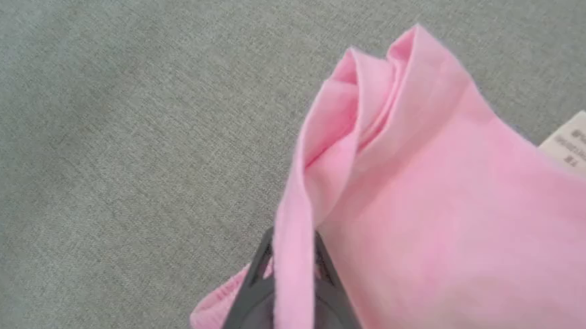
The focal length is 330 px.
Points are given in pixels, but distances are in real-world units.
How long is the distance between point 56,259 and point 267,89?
0.443ft

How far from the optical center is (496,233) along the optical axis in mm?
131

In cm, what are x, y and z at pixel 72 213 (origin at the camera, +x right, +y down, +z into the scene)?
(-11.1, 2.4, 16.5)

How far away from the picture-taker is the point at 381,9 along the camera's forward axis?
185mm

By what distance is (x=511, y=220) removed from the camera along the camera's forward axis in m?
0.13

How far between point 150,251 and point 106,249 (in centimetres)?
2.3

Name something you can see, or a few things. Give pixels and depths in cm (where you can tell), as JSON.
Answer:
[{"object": "garment", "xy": [469, 234], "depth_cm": 13.3}, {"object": "label", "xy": [585, 144]}]

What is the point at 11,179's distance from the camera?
17.7cm

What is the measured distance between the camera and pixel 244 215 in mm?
151

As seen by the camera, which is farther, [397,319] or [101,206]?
[101,206]

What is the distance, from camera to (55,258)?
0.16m

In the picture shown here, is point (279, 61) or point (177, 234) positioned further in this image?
point (279, 61)

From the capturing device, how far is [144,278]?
151 millimetres

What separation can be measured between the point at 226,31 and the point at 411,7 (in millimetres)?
100

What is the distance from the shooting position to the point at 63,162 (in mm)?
173

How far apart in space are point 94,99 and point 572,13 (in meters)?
0.27

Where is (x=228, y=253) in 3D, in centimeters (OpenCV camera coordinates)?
(-2.9, 4.0, 14.7)

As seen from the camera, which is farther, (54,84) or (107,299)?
(54,84)
